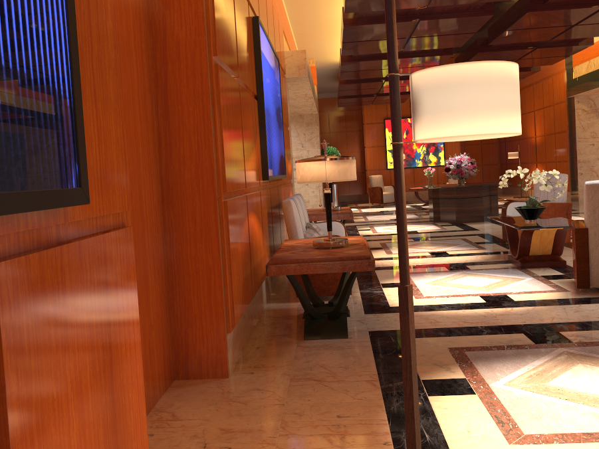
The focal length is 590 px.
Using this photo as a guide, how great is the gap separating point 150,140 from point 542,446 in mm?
2428

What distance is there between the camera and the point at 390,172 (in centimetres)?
2021

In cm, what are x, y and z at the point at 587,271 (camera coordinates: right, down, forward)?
(245, 40, 504)

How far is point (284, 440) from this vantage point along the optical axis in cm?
265

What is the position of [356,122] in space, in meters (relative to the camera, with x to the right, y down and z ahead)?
(2.15, -3.88, 22.26)

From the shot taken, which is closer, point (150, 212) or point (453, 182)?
point (150, 212)

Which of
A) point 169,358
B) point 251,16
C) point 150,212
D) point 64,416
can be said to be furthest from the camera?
point 251,16

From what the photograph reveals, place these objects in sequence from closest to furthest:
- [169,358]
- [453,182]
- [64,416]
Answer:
[64,416] < [169,358] < [453,182]

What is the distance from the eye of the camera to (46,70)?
1213mm

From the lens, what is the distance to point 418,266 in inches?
275

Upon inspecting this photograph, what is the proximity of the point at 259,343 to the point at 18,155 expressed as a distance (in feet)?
10.6

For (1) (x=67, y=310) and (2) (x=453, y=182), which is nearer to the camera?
(1) (x=67, y=310)

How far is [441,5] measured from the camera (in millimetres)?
7687

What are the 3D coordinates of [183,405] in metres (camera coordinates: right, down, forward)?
(-0.61, 0.95, 3.13)

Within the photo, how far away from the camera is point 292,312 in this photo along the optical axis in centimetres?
504

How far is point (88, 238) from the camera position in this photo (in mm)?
1515

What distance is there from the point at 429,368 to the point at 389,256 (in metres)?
4.50

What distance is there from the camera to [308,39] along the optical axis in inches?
515

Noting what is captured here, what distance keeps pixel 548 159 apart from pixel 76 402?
1773 centimetres

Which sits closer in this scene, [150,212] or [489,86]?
[489,86]

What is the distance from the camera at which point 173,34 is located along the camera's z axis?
3.34 meters

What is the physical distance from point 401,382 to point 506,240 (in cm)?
557

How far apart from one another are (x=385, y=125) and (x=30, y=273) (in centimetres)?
1942
